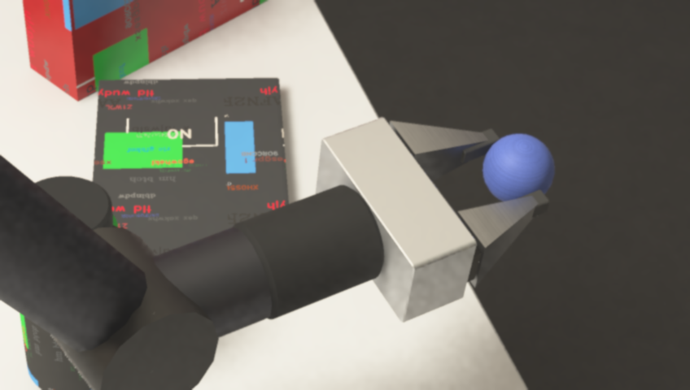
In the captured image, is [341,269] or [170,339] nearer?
[170,339]

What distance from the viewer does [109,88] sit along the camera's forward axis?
115.8 centimetres

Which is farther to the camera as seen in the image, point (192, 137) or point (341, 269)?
point (192, 137)

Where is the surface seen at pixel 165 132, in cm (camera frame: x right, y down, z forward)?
(-13.1, -4.5, 112.1)

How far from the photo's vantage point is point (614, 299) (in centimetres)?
224.7

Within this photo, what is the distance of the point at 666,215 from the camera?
7.842ft

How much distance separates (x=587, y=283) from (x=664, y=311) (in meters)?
0.118

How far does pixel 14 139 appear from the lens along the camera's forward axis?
3.710ft

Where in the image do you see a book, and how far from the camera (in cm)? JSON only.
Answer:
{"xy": [189, 155], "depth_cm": 110.3}

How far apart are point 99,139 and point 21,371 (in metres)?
0.215

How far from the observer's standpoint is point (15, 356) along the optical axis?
97.1 cm

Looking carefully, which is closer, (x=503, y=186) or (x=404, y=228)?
(x=404, y=228)

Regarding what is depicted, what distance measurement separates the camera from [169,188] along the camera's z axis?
1.075 metres

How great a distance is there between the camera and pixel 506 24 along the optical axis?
276.0cm

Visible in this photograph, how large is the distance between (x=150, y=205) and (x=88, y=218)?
19.1 cm

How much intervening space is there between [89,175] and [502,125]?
59.40 inches

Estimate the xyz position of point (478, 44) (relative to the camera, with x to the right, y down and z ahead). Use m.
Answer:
(0.235, -0.266, 2.712)

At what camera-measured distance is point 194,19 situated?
1220 millimetres
